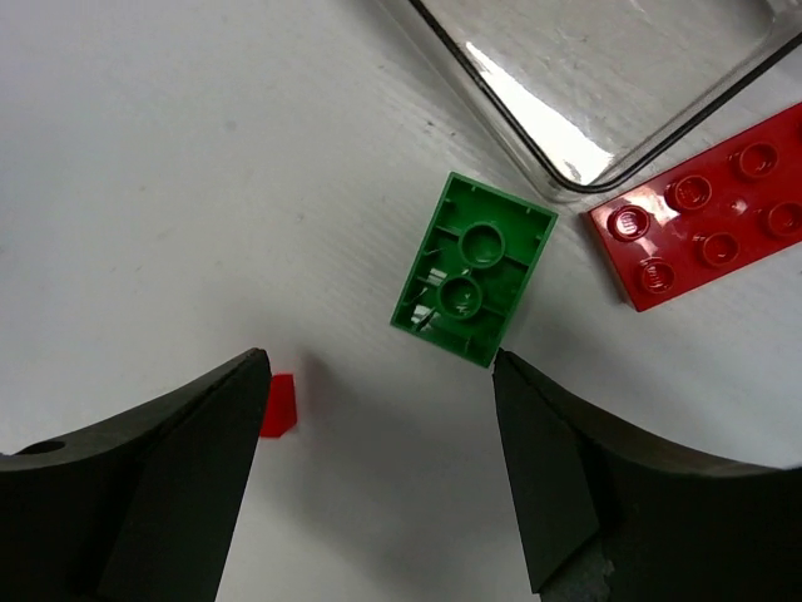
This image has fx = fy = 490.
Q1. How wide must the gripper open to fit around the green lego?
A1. 31 millimeters

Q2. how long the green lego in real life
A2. 48 millimeters

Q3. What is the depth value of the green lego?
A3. 141 millimeters

